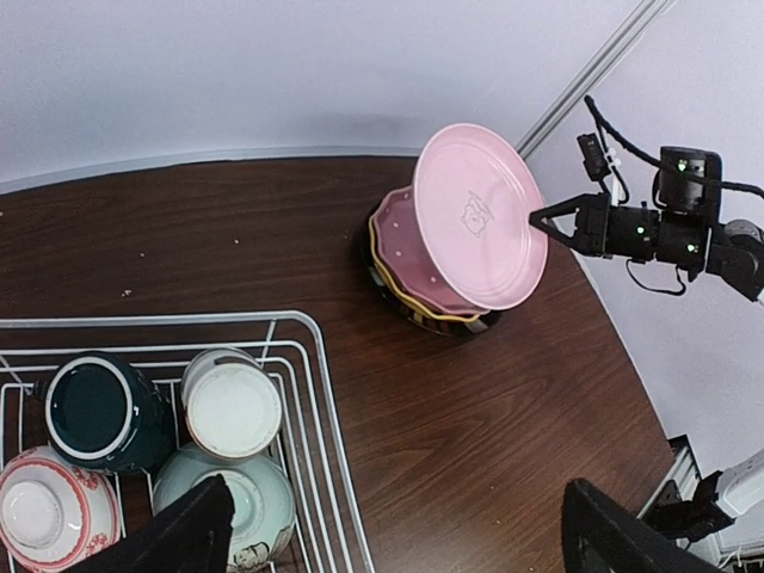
In a left-right flipped copy of this image, is the gripper to the right or left of the dark green cup?
Answer:
Left.
From the camera's view, which side of the dark green cup, right or left, is nearer to the gripper?
Answer:
Right.
